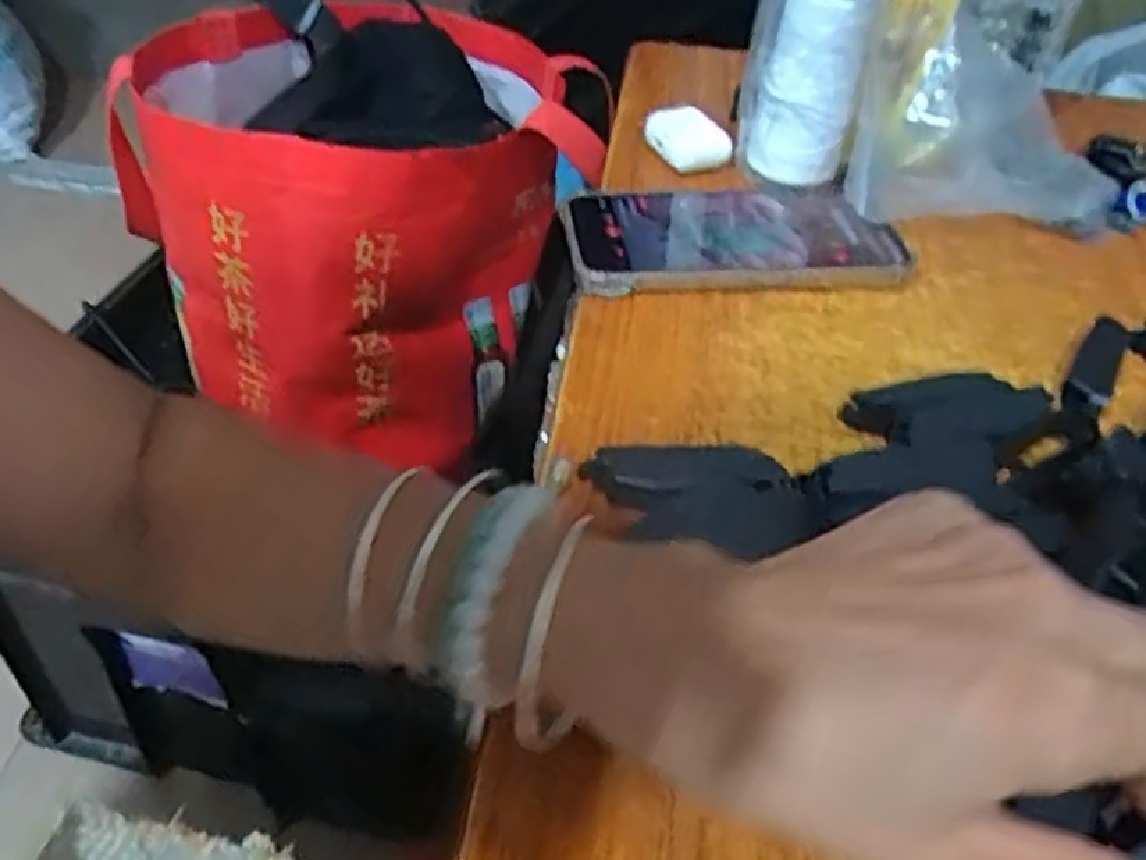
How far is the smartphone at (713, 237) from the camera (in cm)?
47.0
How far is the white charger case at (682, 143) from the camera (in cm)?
53.3
